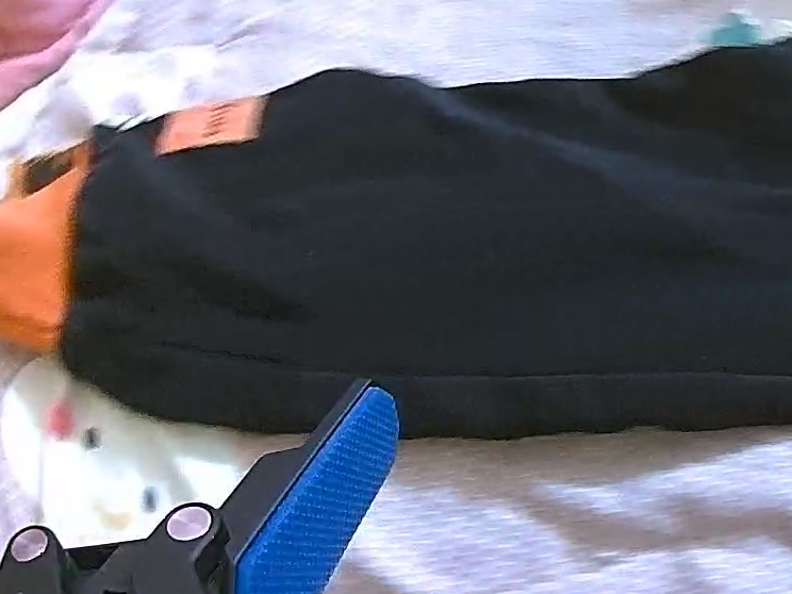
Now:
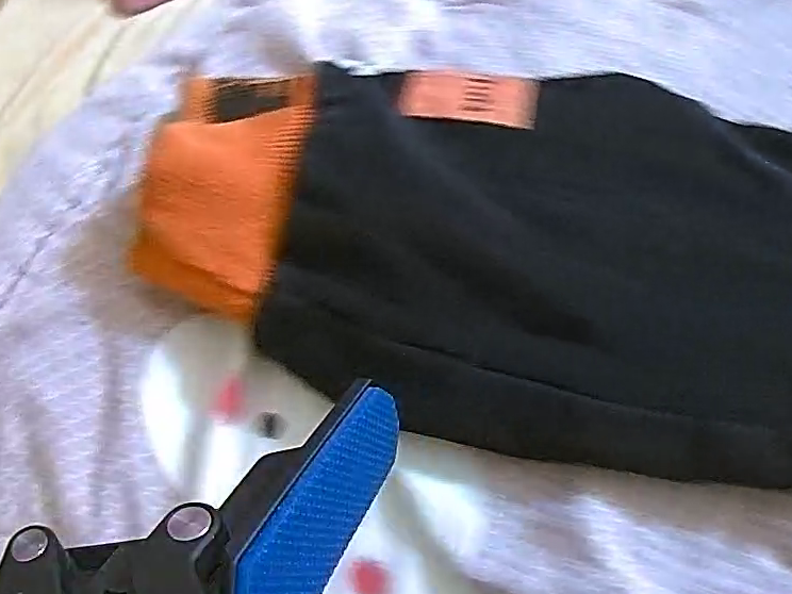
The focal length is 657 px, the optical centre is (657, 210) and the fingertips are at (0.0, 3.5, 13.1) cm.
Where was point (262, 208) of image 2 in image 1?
[55, 257]
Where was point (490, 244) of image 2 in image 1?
[211, 247]
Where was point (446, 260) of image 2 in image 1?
[179, 268]
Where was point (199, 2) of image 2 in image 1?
[29, 98]
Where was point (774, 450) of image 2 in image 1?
[483, 397]
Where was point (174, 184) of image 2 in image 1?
out of view
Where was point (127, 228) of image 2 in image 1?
out of view
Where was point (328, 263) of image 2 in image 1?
[101, 290]
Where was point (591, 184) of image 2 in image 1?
[302, 176]
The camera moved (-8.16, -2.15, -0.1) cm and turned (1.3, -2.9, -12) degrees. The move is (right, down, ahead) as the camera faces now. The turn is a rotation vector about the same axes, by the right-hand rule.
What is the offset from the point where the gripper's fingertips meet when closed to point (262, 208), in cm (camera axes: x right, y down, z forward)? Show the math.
Same point in image 1: (55, 257)
Lens distortion: too large to triangulate
Estimated depth ~ 15.9 cm
Right of the camera ~ -11.0 cm
Down from the camera ~ 0.0 cm
From the fingertips = (right, down, depth) - fingertips = (-11.0, 0.0, 15.9) - (0.0, 3.5, 13.1) = (-11.0, -3.5, 2.8) cm
Between the fingers? no
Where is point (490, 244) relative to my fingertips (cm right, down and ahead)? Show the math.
Same point in image 1: (211, 247)
Lens distortion: too large to triangulate
Estimated depth ~ 17.3 cm
Right of the camera = (x - centre x) * depth / focal length = (490 - 657) * 17.3 / 657 = -4.4 cm
Down from the camera = (y - centre y) * depth / focal length = (244 - 210) * 17.3 / 657 = 0.9 cm
From the fingertips = (right, down, depth) - fingertips = (-4.4, 0.9, 17.3) - (0.0, 3.5, 13.1) = (-4.4, -2.6, 4.2) cm
Between the fingers? no
